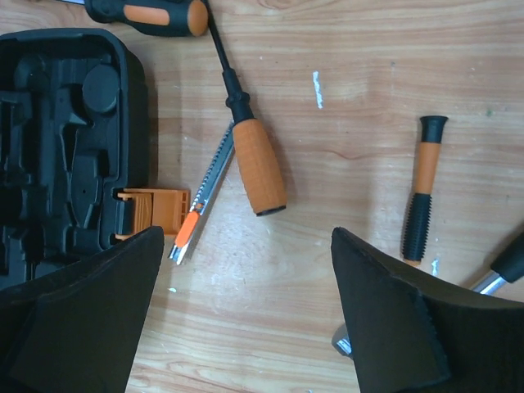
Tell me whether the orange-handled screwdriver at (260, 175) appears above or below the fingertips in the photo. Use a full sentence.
In the photo, the orange-handled screwdriver at (260, 175) is above the fingertips.
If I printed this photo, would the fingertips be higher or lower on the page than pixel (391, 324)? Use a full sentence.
In the photo, the fingertips appear higher than pixel (391, 324).
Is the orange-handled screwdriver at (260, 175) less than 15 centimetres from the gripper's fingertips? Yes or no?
Yes
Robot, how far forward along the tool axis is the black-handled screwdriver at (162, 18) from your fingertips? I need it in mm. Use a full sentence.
In the gripper's forward direction, the gap from the tips to the black-handled screwdriver at (162, 18) measures 150 millimetres.
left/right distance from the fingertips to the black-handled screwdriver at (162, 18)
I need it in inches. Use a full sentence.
Laterally, the black-handled screwdriver at (162, 18) lies away from the gripper tips by 2.4 inches to the left.
